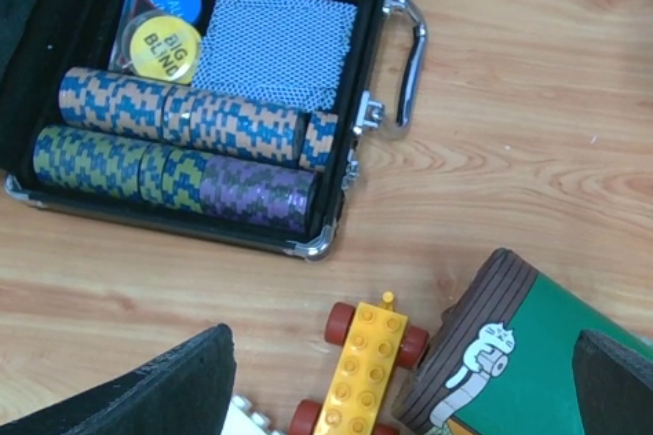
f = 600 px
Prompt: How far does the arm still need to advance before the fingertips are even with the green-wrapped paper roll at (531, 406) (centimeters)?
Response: 5.0

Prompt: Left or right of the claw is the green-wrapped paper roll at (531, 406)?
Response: right

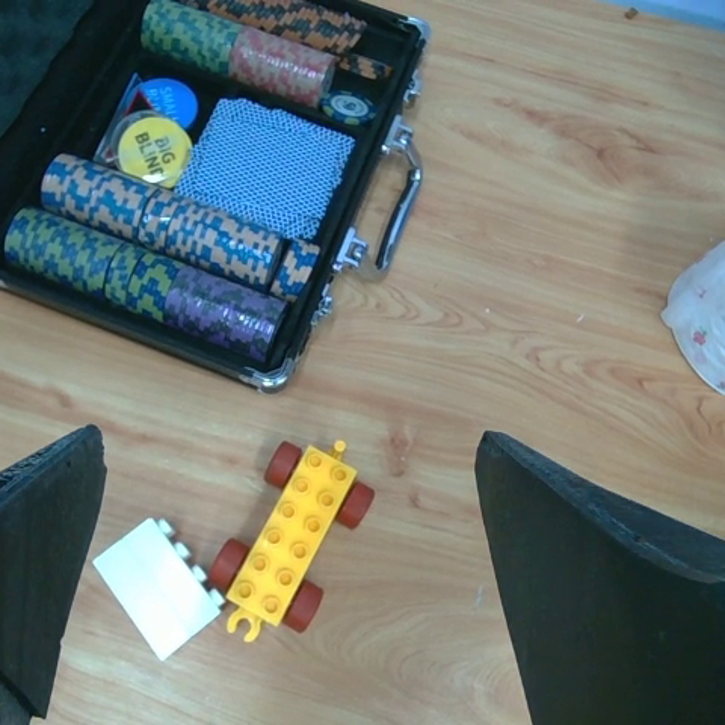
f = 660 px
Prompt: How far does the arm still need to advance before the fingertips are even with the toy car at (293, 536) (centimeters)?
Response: 7.4

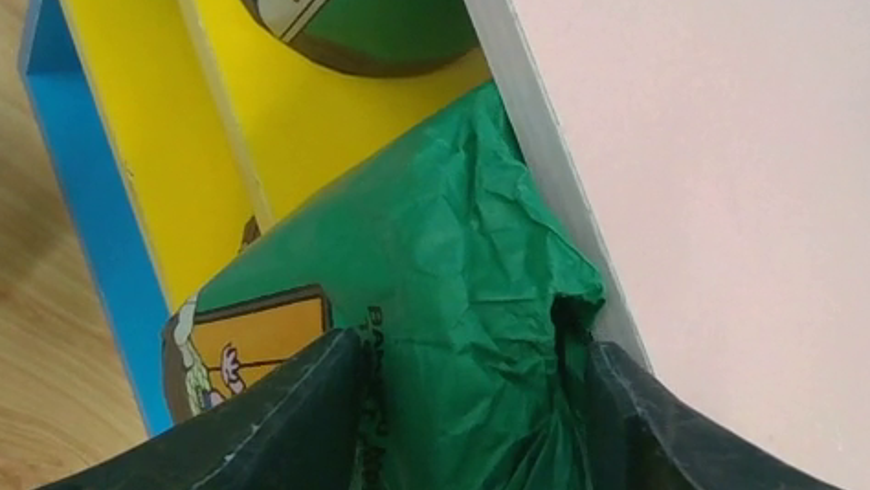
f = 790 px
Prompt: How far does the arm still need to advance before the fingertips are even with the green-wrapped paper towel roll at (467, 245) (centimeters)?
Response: 1.0

